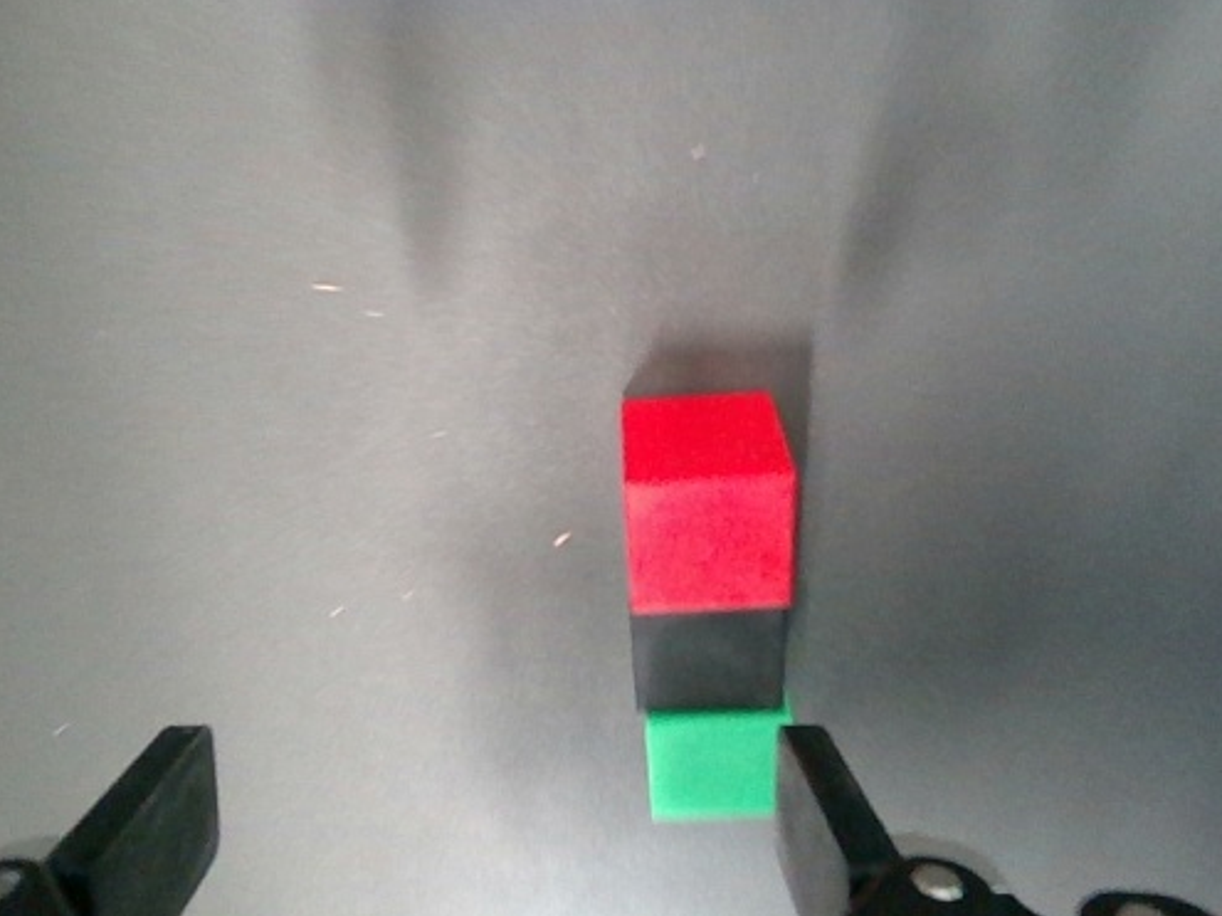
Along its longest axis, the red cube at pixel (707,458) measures 46 mm.
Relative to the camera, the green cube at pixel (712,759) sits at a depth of 214 mm.
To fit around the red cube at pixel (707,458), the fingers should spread 32 mm.
